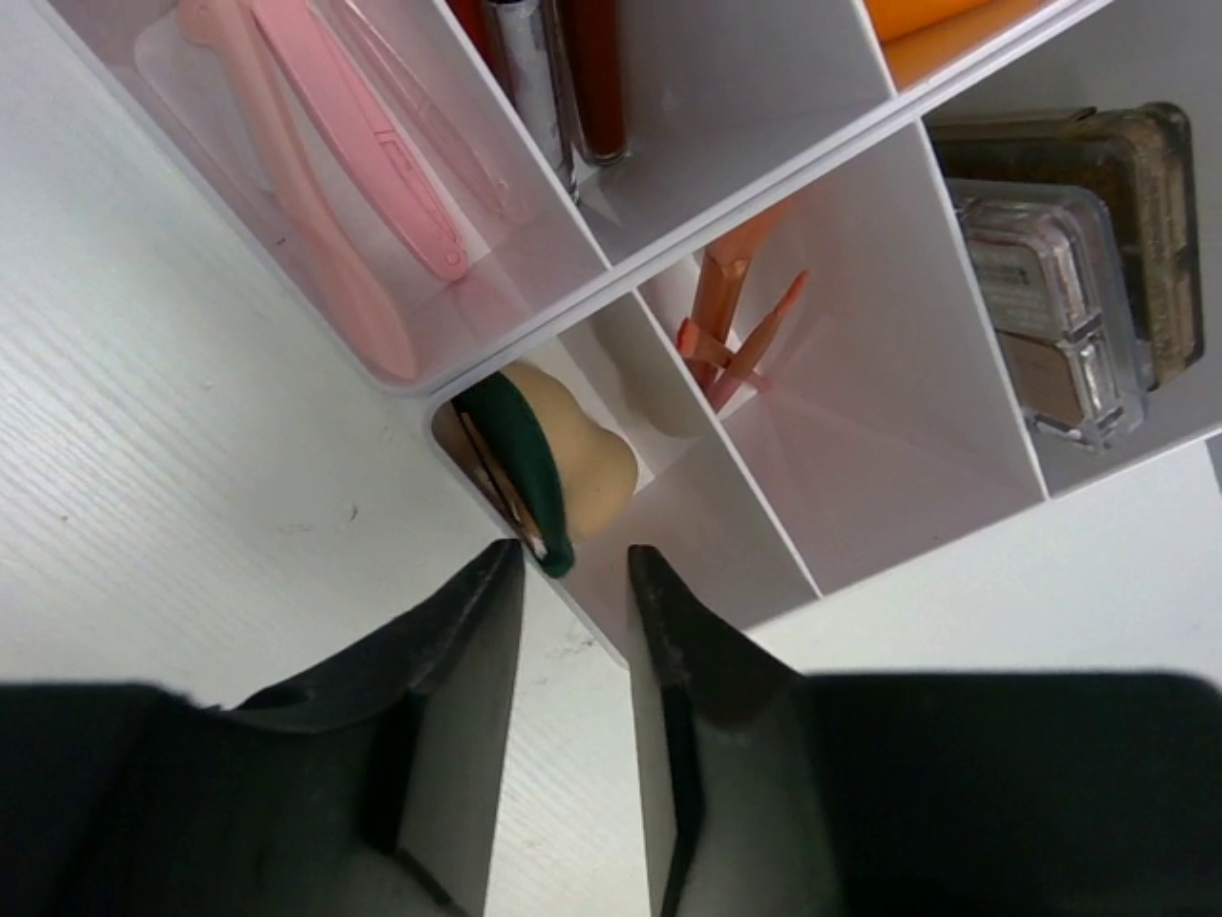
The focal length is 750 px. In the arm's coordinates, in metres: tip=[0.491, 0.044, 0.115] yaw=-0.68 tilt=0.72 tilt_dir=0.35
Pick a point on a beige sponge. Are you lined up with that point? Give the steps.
Beige sponge: pixel (590, 469)
Going straight down, the gripper lands at: (550, 530)
Offset right in the image ≈ 0.026 m
Offset up in the image ≈ 0.001 m
Image right, in the arm's axes = (cos(yaw), sin(yaw)) = (cos(-0.68), sin(-0.68)) = (0.778, -0.629)
Image up, in the arm's axes = (-sin(yaw), cos(yaw)) = (0.629, 0.778)
Move = offset right · image right + offset up · image up = 0.026 · (0.778, -0.629) + 0.001 · (0.629, 0.778) = (0.021, -0.016) m
Goal = tip + move = (0.491, 0.044) + (0.021, -0.016) = (0.512, 0.028) m
Distance to move = √(0.021² + (-0.016)²) = 0.026 m
Lined up (within 0.02 m)? 0.026 ≥ 0.02, so no
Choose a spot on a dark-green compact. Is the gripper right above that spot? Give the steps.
Dark-green compact: pixel (520, 469)
Going straight down, the gripper lands at: (550, 530)
Offset right in the image ≈ -0.007 m
Offset up in the image ≈ 0.015 m
Image right, in the arm's axes = (cos(yaw), sin(yaw)) = (cos(-0.68), sin(-0.68)) = (0.778, -0.629)
Image up, in the arm's axes = (-sin(yaw), cos(yaw)) = (0.629, 0.778)
Move = offset right · image right + offset up · image up = -0.007 · (0.778, -0.629) + 0.015 · (0.629, 0.778) = (0.004, 0.016) m
Goal = tip + move = (0.491, 0.044) + (0.004, 0.016) = (0.495, 0.060) m
Distance to move = √(0.004² + 0.016²) = 0.016 m
Lined up (within 0.02 m)? 0.016 < 0.02, so yes
